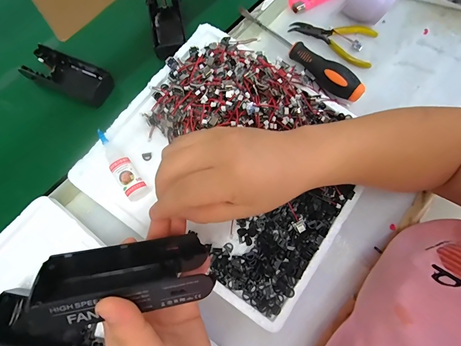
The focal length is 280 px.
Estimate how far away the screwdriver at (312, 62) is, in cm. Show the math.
Opposite edges: (241, 14), (363, 85)
Real size parallel to the image plane ≈ 18.1 cm
Size in the image = √((363 - 241)² + (85 - 14)²) = 141 px
Depth = focal length × real size / size in the image = 280 × 18.1 / 141 = 35.9 cm
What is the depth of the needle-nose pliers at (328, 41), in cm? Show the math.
Opposite edges: (289, 26), (371, 66)
Real size parallel to the image plane ≈ 12.2 cm
Size in the image = √((371 - 289)² + (66 - 26)²) = 91 px
Depth = focal length × real size / size in the image = 280 × 12.2 / 91 = 37.5 cm
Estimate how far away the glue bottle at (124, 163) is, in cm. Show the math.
Opposite edges: (97, 130), (143, 197)
Real size parallel to the image plane ≈ 8.8 cm
Size in the image = √((143 - 97)² + (197 - 130)²) = 81 px
Depth = focal length × real size / size in the image = 280 × 8.8 / 81 = 30.4 cm
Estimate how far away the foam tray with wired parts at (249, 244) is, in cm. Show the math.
Opposite edges: (136, 97), (335, 239)
Real size parallel to the image plane ≈ 26.3 cm
Size in the image = √((335 - 136)² + (239 - 97)²) = 244 px
Depth = focal length × real size / size in the image = 280 × 26.3 / 244 = 30.2 cm
